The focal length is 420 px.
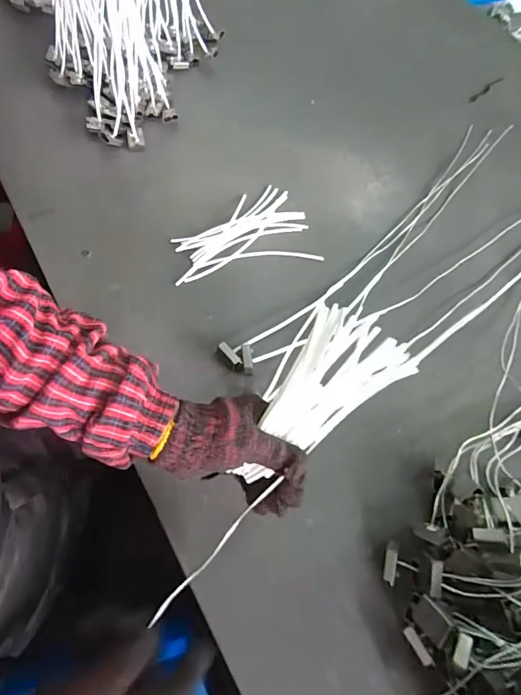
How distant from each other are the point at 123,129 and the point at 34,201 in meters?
0.188

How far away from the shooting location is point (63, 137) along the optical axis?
62.7 centimetres

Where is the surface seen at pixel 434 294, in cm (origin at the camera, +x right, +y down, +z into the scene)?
(23.9, -8.4, 62.2)

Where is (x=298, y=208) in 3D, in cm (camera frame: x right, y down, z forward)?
(5.3, -22.1, 63.5)

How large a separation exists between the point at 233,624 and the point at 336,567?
12.3 centimetres

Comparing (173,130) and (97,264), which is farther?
(173,130)

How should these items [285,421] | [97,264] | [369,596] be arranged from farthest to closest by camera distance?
[97,264], [369,596], [285,421]

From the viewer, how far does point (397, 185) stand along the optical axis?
0.679 metres

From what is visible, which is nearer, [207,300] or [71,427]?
[71,427]

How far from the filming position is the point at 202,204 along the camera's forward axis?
0.618m

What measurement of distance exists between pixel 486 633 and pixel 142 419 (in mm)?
400

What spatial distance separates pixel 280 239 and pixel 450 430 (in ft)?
1.097

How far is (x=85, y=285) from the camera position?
54.4 centimetres

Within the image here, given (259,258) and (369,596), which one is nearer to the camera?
(369,596)

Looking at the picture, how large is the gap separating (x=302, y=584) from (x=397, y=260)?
0.431 meters

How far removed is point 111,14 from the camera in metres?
0.510

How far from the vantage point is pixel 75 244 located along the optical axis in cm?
56.5

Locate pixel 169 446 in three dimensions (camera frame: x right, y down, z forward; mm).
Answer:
(-81, 80, 364)

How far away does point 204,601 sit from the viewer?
1.594ft

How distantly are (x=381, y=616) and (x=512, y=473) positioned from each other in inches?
8.85

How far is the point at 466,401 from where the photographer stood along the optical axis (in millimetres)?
586

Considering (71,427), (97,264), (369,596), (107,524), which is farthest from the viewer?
(107,524)

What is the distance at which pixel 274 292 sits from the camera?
0.581 metres
